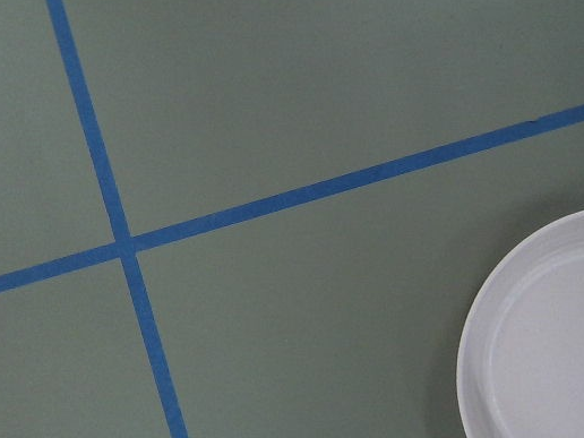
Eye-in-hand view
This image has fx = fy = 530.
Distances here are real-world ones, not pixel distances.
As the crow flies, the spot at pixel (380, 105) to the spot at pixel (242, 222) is 11.5 cm.
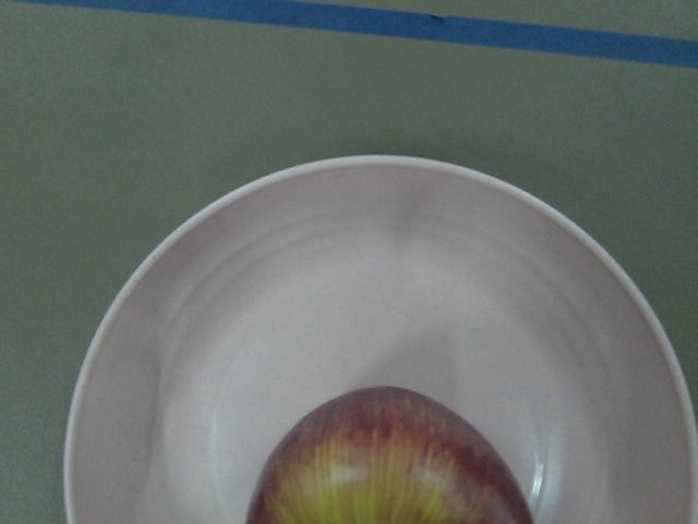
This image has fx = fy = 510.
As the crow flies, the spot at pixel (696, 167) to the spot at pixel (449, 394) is 12.2 cm.
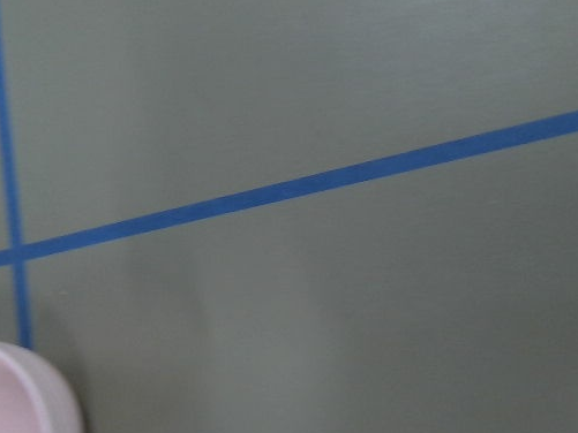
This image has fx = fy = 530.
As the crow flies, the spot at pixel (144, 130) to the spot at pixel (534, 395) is 25.3 cm.
